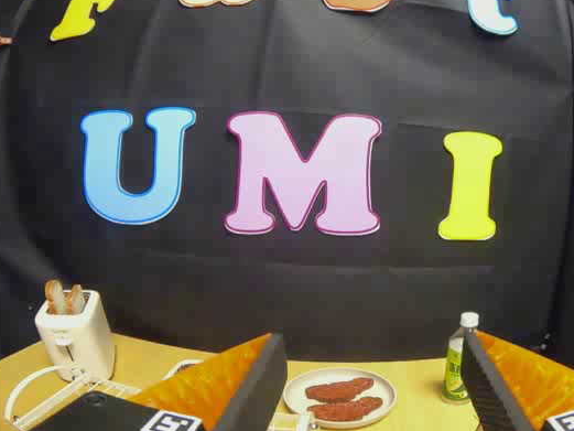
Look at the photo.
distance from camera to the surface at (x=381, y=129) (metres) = 0.792
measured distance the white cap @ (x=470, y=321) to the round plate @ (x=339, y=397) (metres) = 0.270
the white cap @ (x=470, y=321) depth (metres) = 0.486
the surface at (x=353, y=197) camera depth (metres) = 0.803
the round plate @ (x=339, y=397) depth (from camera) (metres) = 0.549
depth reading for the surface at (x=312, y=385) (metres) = 0.608
